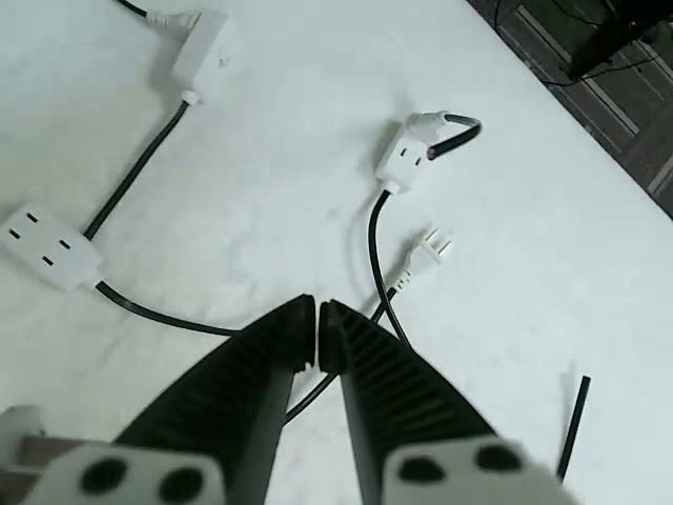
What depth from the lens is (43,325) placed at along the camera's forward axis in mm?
277

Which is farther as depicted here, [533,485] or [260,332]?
[260,332]

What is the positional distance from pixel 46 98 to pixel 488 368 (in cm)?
33.8

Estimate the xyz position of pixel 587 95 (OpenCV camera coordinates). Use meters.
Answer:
(0.691, -0.404, 1.291)

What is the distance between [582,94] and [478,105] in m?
1.128

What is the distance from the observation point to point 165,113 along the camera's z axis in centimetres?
31.7

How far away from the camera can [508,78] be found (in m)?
0.368

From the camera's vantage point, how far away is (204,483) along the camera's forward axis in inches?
2.83

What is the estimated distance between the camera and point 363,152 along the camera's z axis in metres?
0.333

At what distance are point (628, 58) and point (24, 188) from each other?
1542mm

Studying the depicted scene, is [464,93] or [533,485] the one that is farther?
[464,93]

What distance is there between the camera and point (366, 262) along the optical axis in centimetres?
31.9

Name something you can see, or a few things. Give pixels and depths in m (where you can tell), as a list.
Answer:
- socket (408, 156): 0.315 m
- cord (374, 248)
- loose plug (431, 248): 0.313 m

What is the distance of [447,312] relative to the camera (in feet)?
1.064

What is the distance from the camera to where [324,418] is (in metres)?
0.297

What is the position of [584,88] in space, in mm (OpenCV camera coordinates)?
(683, -421, 1292)

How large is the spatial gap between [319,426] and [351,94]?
225 mm
